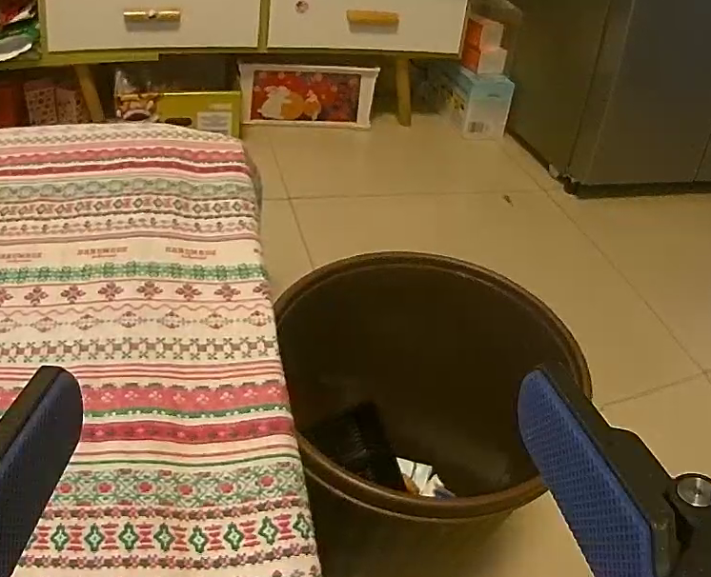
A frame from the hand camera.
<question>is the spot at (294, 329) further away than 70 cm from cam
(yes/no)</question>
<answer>No.</answer>
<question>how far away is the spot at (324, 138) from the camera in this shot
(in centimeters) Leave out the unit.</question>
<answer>132.7</answer>
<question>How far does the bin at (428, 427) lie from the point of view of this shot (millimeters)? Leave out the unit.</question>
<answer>625</answer>
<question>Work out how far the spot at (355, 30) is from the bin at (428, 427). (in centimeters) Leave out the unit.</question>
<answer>93.7</answer>
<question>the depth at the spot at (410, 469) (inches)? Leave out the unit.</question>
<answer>25.2</answer>
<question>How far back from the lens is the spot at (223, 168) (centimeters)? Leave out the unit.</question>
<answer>55.6</answer>
